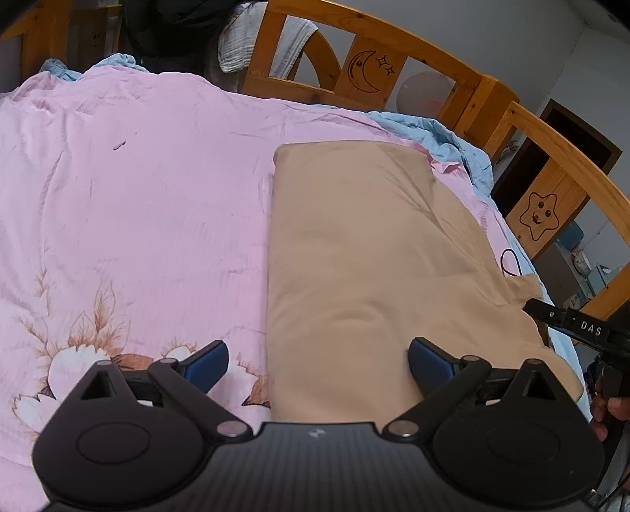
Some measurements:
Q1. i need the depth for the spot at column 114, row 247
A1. 193 millimeters.

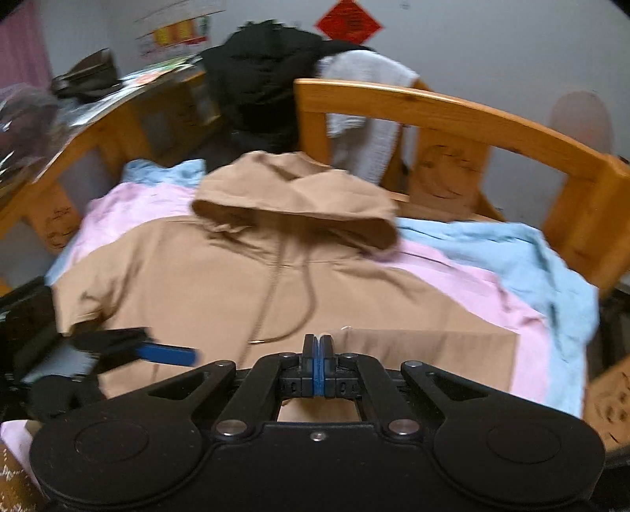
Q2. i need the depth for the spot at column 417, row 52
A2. 1380 millimeters.

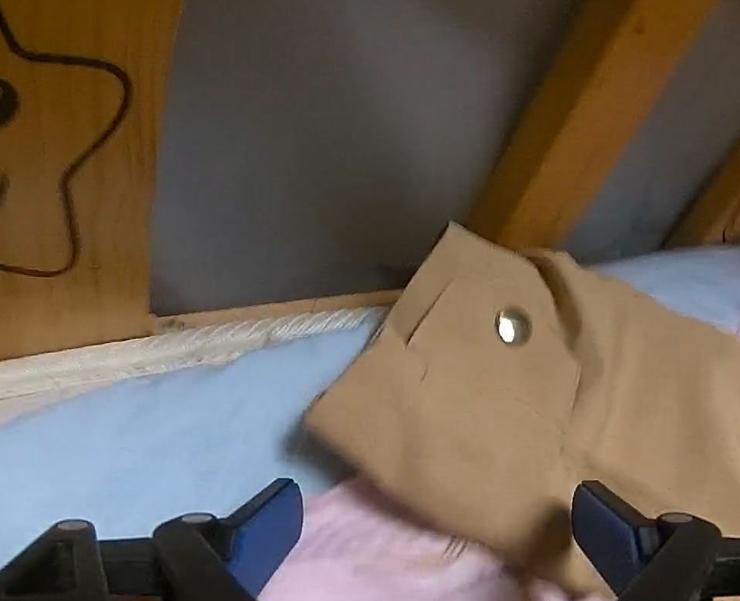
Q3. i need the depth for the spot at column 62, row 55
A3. 118 millimeters.

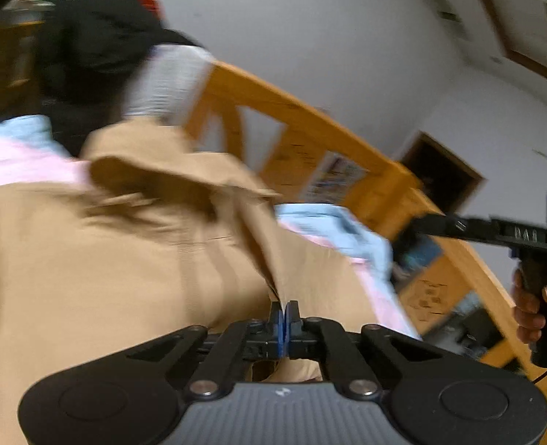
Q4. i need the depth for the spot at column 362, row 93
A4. 2312 millimeters.

